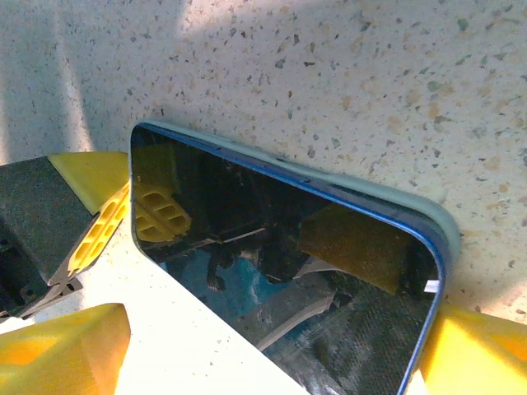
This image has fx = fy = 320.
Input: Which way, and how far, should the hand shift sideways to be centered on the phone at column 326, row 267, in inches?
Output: right 0.8 in
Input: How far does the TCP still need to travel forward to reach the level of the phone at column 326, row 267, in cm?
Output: 2.0 cm
